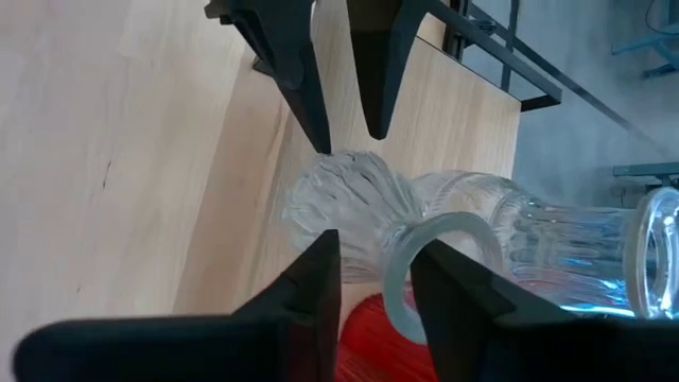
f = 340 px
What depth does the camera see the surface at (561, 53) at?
216.6 centimetres
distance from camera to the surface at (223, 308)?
30.7 centimetres
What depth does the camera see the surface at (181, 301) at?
29.0 centimetres
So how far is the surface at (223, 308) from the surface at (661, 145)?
384.2 centimetres
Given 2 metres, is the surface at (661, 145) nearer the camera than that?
No
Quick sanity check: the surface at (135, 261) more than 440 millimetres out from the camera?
No
